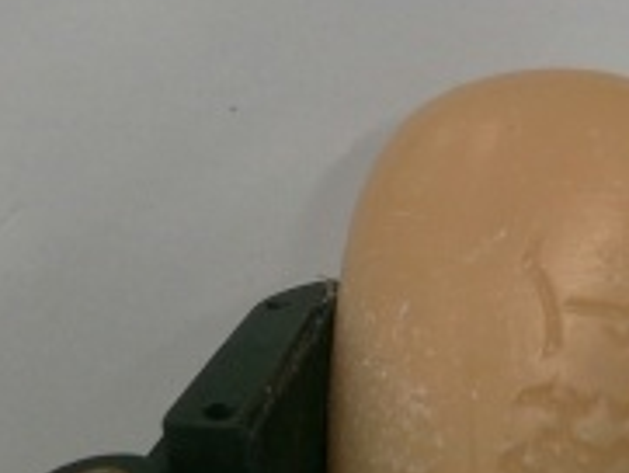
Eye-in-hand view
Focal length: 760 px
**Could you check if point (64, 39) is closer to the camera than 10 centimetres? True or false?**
false

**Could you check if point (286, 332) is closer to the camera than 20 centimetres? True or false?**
true

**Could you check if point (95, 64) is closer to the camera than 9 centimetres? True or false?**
false

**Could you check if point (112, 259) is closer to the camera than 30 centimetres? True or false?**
true

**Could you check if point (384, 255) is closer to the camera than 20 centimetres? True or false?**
true

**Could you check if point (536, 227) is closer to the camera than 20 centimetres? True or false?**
true

